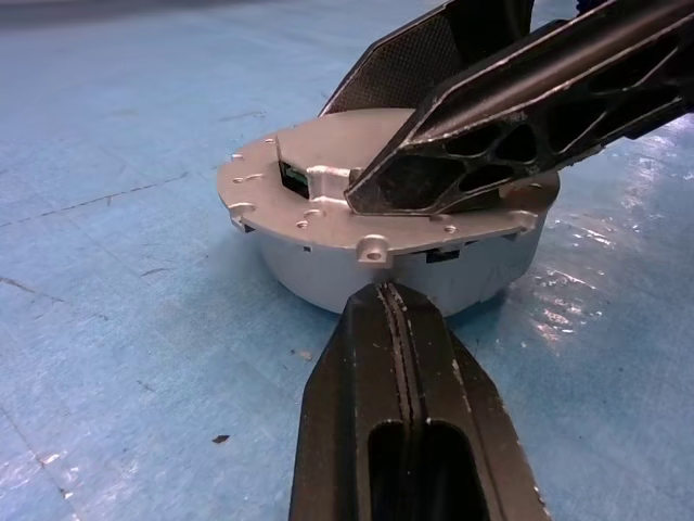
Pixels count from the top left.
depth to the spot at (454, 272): 10.5 centimeters
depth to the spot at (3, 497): 8.6 centimeters
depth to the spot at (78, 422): 9.9 centimeters
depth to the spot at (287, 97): 27.3 centimeters
